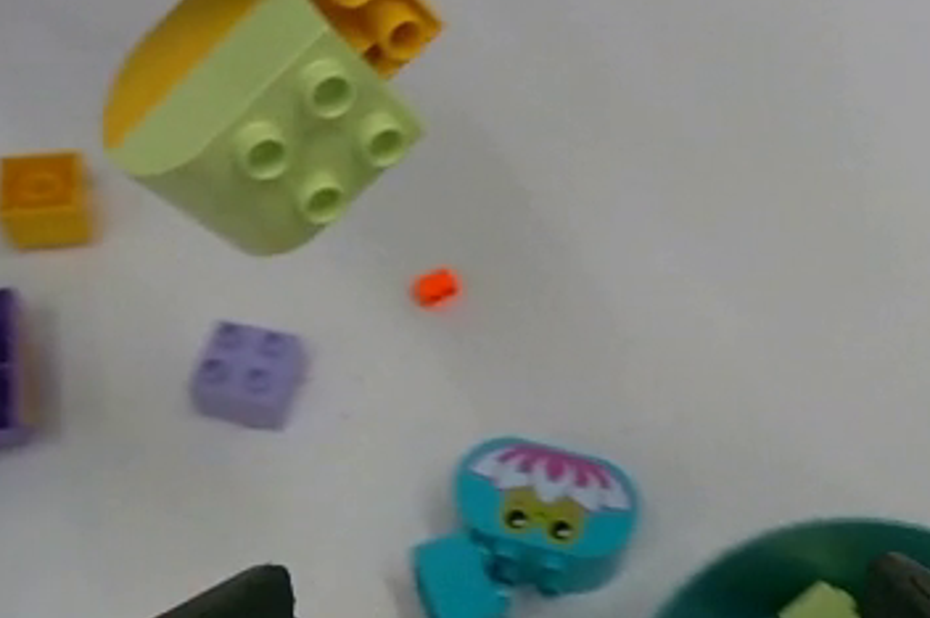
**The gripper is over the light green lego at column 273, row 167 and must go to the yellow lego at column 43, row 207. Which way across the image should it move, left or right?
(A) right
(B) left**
B

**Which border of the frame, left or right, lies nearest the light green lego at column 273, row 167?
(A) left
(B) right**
A

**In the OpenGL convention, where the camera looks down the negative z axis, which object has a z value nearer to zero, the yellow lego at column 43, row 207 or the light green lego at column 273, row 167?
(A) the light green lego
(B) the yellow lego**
A

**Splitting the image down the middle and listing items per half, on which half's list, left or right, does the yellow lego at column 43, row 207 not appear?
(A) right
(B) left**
A

